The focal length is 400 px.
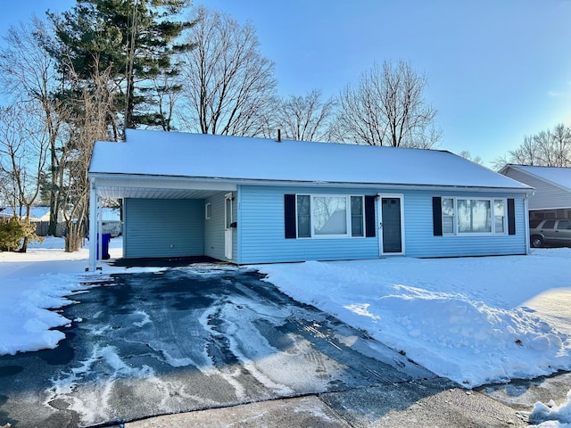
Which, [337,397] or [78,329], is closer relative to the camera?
[337,397]

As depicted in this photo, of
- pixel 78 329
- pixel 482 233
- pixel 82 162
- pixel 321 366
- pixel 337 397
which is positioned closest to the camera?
pixel 337 397

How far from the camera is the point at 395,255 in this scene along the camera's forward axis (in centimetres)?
1261

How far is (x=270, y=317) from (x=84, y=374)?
253cm

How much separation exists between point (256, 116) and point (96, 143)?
1662 centimetres

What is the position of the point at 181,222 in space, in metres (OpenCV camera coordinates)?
(-3.84, 0.31, 14.62)

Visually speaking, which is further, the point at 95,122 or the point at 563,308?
the point at 95,122

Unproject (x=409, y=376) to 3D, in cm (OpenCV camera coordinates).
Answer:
(108, 143, 347)

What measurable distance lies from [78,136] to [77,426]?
18289 millimetres

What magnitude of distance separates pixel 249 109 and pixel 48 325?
24.0 m

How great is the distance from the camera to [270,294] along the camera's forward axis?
6.97m

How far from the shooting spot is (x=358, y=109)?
28.6m

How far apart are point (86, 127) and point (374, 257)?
13.5 meters

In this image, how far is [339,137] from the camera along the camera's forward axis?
29672 millimetres

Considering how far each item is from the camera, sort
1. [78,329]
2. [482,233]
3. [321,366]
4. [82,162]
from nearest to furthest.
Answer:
[321,366]
[78,329]
[482,233]
[82,162]

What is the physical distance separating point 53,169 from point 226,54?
42.6 feet

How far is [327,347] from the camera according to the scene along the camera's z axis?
420 centimetres

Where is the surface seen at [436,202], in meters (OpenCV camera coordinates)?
(4.99, -0.37, 13.05)

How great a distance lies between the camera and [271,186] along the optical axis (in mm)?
11289

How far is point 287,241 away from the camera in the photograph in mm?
11398

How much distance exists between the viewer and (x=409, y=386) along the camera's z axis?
3.26m

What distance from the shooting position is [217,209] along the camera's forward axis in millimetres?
13172

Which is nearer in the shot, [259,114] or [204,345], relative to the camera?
[204,345]
